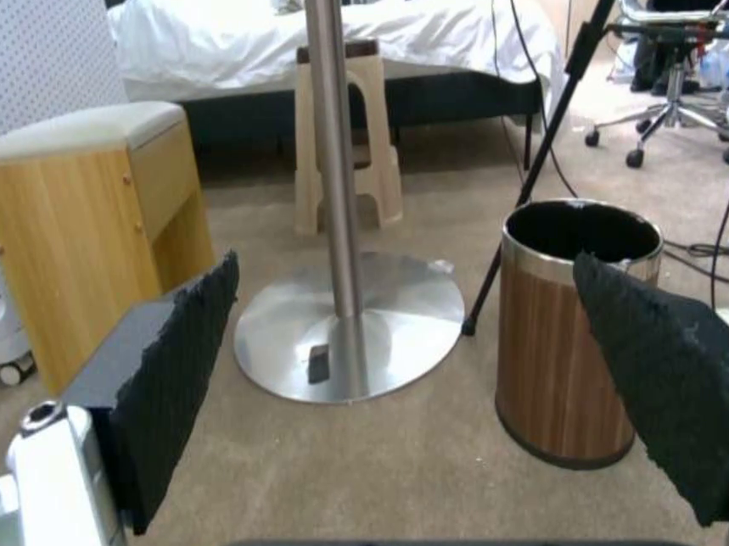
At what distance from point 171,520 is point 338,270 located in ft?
1.617

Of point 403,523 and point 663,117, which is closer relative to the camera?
point 403,523

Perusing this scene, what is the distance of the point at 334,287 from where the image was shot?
97.5 centimetres

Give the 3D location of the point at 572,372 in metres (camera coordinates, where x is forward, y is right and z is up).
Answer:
(0.569, 0.294, -0.106)

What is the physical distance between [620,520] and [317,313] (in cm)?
68.6

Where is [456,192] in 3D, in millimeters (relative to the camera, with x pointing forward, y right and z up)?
(1635, 369, 245)

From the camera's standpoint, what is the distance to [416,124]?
5.999 feet

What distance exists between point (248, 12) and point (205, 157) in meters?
0.791

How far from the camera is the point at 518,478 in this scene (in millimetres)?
622

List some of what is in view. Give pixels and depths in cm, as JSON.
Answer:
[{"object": "brown wood-grain bin", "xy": [573, 332], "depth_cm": 55.0}]

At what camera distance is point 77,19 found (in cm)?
104.8

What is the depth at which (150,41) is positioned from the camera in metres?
1.822

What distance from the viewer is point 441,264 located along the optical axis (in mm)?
1154

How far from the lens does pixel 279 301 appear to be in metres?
1.083

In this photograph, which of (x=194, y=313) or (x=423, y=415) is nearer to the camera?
(x=194, y=313)

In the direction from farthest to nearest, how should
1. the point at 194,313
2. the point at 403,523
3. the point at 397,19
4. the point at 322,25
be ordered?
the point at 397,19 → the point at 322,25 → the point at 403,523 → the point at 194,313

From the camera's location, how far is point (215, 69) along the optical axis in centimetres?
182.3

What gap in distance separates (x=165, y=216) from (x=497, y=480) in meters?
0.682
